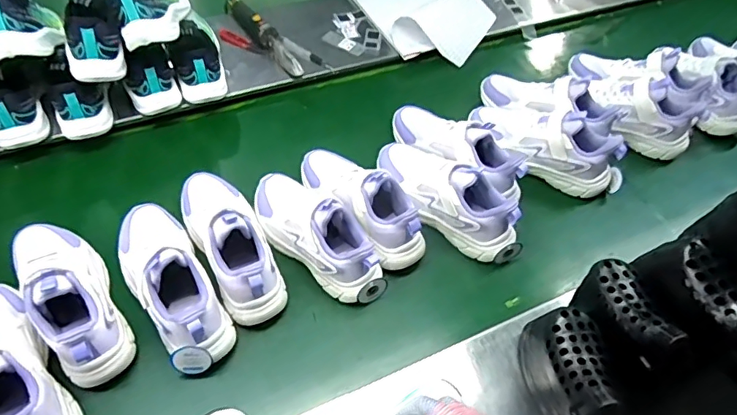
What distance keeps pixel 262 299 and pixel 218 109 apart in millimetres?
411

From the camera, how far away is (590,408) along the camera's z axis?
0.498 metres

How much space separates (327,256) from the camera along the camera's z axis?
67.5cm

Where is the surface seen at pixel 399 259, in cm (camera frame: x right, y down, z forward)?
(4.5, 7.5, 72.7)

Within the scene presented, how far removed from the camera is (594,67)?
1.005m

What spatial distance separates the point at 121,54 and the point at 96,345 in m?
0.442

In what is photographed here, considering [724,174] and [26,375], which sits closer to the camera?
[26,375]

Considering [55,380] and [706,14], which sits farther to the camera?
[706,14]

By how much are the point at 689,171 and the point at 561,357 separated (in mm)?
633

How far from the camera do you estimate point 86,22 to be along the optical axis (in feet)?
2.306

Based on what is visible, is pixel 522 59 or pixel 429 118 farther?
pixel 522 59

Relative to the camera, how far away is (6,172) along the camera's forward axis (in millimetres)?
813

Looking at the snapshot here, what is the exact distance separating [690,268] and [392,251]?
36.4 centimetres

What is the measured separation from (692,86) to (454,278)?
0.624 metres

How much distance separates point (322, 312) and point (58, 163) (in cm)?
52.1

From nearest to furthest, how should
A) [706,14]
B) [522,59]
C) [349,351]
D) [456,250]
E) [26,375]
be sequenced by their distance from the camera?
[26,375]
[349,351]
[456,250]
[522,59]
[706,14]

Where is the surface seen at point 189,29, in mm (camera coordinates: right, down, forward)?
(-300, -298, 841)

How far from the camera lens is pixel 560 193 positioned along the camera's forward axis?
86.5cm

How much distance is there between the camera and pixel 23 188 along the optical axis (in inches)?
32.63

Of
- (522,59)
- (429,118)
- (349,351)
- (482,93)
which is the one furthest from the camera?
(522,59)

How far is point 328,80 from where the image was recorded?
965 millimetres

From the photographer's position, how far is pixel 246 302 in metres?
0.644

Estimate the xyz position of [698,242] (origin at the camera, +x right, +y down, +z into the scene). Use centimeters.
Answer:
(36.4, 3.9, 55.4)
